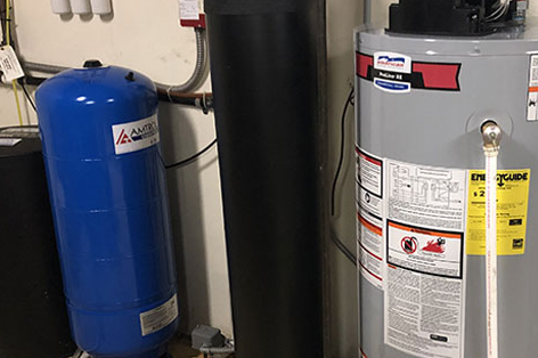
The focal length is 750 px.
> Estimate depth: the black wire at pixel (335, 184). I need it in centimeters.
193.2 centimeters
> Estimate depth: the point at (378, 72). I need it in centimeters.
135.6 centimeters
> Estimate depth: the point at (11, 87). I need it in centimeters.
240.7 centimeters
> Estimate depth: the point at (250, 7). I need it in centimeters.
152.7 centimeters
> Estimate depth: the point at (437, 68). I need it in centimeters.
128.9 centimeters
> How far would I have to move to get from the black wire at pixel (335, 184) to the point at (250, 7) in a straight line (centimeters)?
58.6 centimeters
